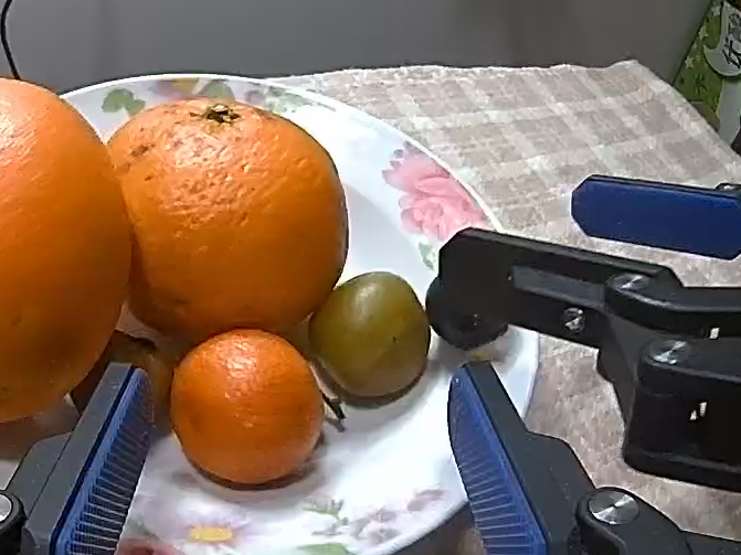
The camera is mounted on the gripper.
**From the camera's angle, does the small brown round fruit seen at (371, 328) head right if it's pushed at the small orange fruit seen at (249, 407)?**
no

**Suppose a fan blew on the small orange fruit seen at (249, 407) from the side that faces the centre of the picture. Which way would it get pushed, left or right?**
left

